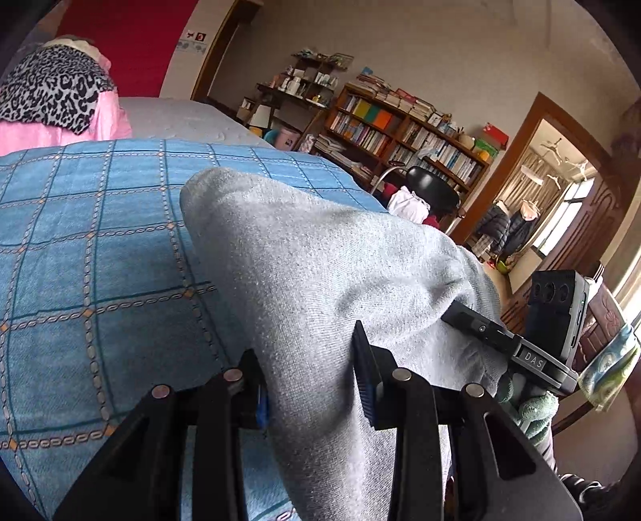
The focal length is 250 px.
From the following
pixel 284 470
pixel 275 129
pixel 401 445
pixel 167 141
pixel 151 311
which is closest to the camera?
pixel 401 445

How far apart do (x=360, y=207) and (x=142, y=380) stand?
2.125ft

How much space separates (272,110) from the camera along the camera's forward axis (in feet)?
9.73

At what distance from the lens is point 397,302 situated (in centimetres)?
14.8

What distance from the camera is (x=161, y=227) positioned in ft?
1.02

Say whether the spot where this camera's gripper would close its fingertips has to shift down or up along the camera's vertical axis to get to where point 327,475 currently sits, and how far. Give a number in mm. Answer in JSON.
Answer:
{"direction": "down", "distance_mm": 40}

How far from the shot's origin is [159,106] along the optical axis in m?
1.42

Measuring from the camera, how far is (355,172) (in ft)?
7.14

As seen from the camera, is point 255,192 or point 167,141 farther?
point 167,141

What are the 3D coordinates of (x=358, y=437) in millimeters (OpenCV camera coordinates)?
(17, 70, 81)

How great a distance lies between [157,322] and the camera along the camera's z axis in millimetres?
211

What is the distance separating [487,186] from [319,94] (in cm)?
218.7

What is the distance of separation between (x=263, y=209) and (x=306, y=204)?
40 mm

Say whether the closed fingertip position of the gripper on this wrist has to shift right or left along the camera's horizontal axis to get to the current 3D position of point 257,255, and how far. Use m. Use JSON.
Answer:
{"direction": "left", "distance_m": 0.028}

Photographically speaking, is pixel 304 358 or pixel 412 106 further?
pixel 412 106

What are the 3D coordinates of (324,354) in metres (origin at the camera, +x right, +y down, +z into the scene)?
(0.003, 0.036, 0.093)

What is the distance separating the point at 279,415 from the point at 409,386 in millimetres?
46

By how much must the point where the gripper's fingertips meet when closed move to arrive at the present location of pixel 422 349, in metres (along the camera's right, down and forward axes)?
(0.072, 0.023, 0.020)

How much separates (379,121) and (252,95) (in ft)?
7.29

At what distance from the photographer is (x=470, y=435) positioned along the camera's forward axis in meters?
0.05

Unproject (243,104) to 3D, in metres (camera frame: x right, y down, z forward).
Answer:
(-1.096, -2.362, 2.977)

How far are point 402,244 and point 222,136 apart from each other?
5.013 ft

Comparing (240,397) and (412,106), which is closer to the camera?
(240,397)

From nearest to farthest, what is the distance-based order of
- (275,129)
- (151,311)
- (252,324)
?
(252,324), (151,311), (275,129)

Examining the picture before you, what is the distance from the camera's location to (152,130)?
3.313 ft

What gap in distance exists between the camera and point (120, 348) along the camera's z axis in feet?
0.55

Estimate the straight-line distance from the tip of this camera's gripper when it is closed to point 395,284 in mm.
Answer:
62
